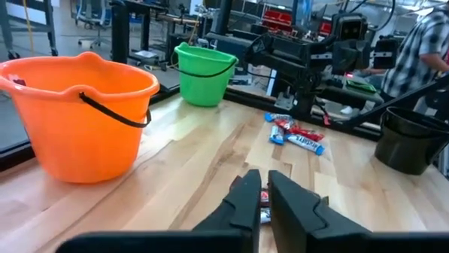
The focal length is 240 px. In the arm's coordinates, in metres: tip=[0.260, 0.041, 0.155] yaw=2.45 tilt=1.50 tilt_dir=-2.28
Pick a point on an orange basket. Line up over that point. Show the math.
Orange basket: pixel (80, 95)
Where the gripper would land: below the image
Offset right in the image ≈ -0.160 m
Offset up in the image ≈ 0.132 m
Image right, in the arm's axes = (cos(yaw), sin(yaw)) = (cos(2.45), sin(2.45)) = (-0.770, 0.638)
Image up, in the arm's axes = (-sin(yaw), cos(yaw)) = (-0.638, -0.770)
Move = offset right × image right + offset up × image up = -0.160 × (-0.770, 0.638) + 0.132 × (-0.638, -0.770) = (0.039, -0.204) m
New position = tip + move = (0.260, 0.041) + (0.039, -0.204) = (0.299, -0.163) m
Length of the move = √(0.039² + (-0.204)²) = 0.208 m
Lined up already (within 0.02 m)? 0.208 ≥ 0.02, so no
